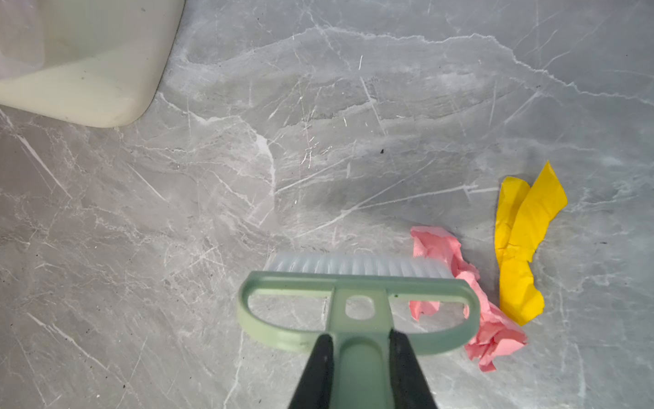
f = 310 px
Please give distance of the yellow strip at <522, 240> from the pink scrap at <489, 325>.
0.051 m

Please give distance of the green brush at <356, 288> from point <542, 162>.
0.154 m

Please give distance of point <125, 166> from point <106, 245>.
0.074 m

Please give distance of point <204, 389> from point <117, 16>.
0.294 m

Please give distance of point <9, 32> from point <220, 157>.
0.143 m

